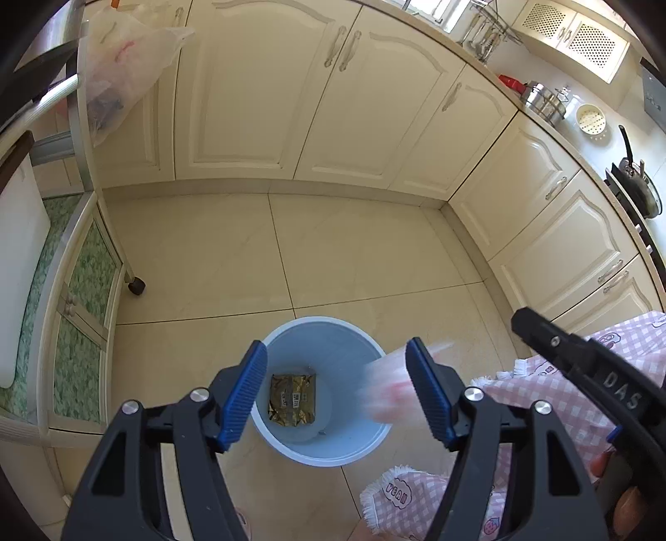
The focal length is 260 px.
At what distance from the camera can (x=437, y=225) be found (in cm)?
125.2

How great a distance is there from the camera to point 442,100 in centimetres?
70.7

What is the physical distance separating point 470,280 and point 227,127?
3.868ft

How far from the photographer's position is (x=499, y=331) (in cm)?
99.2

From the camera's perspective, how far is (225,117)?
595 mm

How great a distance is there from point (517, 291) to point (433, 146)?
2.425 feet

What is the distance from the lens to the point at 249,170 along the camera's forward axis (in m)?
0.796

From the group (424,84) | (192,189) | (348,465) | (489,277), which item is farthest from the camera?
(489,277)

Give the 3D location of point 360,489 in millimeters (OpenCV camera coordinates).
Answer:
(63, 533, 483)

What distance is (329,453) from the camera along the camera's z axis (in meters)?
0.351

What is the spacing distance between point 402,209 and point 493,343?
2.503 feet

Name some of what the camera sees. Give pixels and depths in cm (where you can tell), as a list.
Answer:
- round pale-blue plastic waste bin (325, 391): 56.0 cm
- pink checked cloth (554, 395)
- cream tiled floor (233, 258): 73.1 cm
- crumpled gold foil wrapper (292, 398): 51.9 cm

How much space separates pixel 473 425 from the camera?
6.1 centimetres

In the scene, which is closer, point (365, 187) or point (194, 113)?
point (194, 113)

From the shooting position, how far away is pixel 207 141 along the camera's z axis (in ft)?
2.097

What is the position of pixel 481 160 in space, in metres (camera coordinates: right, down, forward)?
(0.731, -0.594, 1.032)

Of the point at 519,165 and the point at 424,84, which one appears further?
the point at 519,165

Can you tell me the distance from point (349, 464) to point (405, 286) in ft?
2.068
